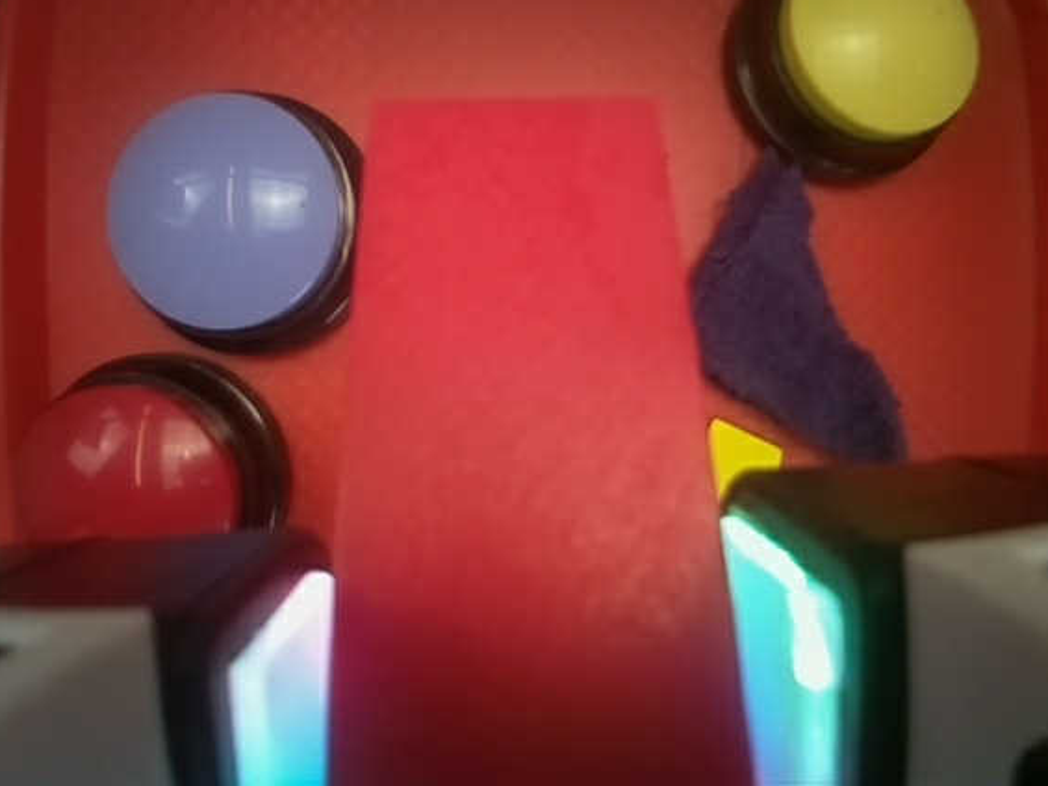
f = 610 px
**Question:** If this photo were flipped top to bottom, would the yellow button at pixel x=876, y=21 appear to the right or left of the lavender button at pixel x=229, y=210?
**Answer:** right

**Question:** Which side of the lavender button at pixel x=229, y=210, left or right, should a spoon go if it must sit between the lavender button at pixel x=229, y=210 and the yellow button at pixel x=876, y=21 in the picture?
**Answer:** right

